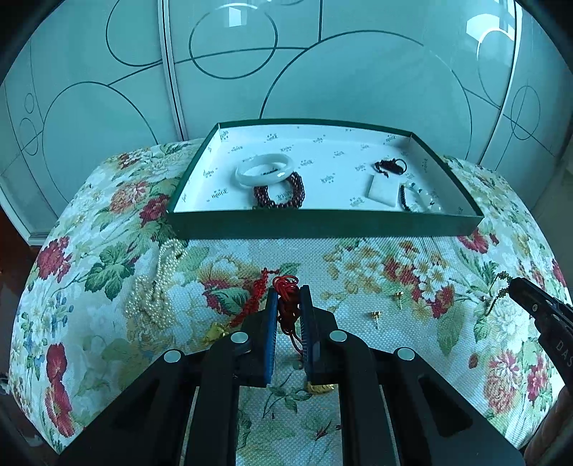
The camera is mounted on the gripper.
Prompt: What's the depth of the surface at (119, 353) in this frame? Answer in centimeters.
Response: 11.7

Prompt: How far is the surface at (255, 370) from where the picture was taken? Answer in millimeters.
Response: 63

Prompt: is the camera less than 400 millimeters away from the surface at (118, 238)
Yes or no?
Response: yes

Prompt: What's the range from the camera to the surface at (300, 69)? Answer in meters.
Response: 0.285

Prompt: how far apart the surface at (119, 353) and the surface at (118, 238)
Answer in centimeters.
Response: 13.1

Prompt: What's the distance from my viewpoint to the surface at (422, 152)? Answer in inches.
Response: 11.3

